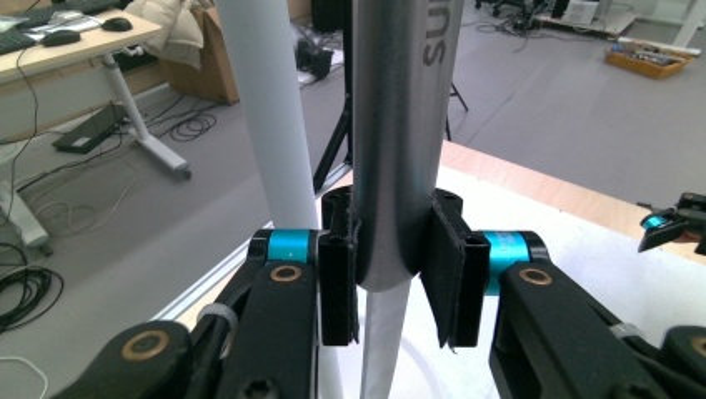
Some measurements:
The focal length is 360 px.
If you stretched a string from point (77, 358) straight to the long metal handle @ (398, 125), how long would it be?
134.3 centimeters
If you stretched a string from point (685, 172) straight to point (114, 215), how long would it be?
248.3 centimeters
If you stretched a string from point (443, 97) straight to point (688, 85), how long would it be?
307.2 centimeters
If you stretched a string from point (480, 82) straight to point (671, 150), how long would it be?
106.6 centimeters
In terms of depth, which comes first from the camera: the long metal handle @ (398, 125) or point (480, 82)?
the long metal handle @ (398, 125)
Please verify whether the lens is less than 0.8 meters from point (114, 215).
nope
